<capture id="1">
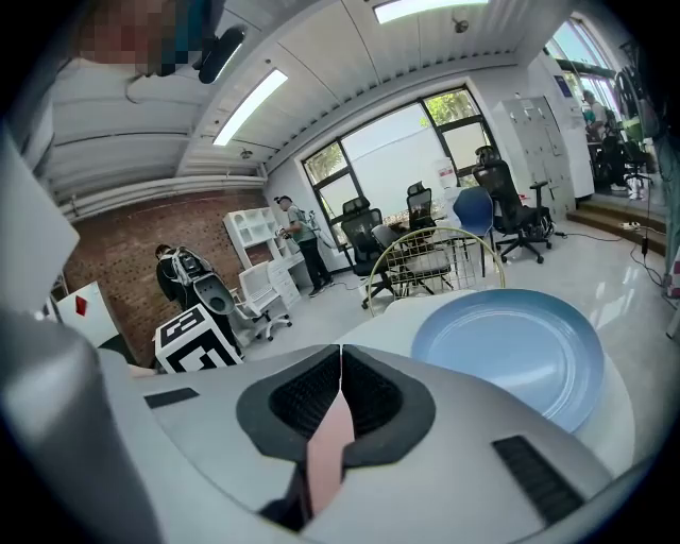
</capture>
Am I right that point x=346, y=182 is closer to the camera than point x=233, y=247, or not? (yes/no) No
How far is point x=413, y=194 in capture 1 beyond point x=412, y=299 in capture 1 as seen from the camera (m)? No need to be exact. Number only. 1.5
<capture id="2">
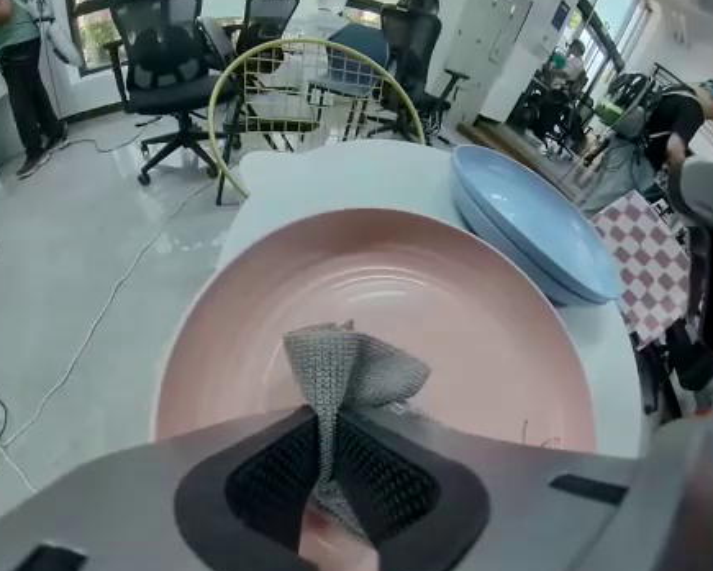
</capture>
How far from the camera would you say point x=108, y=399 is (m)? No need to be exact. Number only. 0.5
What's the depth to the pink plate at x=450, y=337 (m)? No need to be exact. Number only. 0.2
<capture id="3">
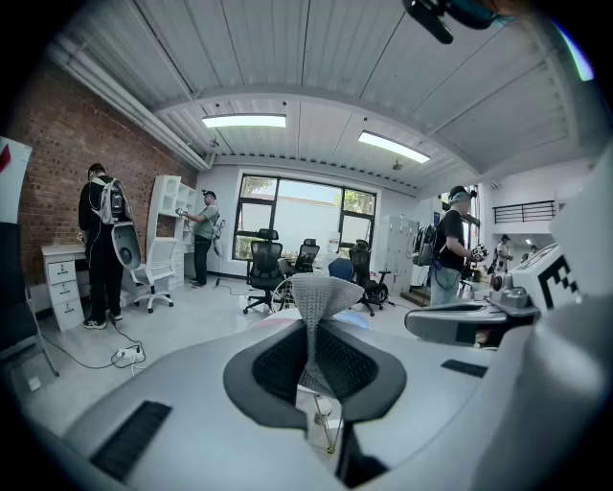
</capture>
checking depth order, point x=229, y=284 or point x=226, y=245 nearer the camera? point x=229, y=284
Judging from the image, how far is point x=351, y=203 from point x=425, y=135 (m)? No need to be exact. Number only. 2.3
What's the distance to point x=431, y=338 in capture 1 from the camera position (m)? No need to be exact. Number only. 0.2
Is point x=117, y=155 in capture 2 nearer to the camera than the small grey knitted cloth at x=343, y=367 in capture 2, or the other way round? small grey knitted cloth at x=343, y=367 in capture 2
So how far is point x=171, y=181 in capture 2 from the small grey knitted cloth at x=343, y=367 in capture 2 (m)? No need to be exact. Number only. 1.5
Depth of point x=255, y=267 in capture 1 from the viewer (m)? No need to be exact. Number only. 1.7
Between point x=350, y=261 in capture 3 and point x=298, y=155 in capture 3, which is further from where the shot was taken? point x=298, y=155 in capture 3
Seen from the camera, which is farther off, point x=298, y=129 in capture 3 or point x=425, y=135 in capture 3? point x=298, y=129 in capture 3
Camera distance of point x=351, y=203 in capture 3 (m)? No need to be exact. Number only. 3.5
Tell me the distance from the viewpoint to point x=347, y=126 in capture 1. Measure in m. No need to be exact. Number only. 2.3
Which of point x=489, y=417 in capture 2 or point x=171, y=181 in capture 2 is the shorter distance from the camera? point x=489, y=417 in capture 2
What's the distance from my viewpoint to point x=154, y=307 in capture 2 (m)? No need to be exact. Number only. 0.7
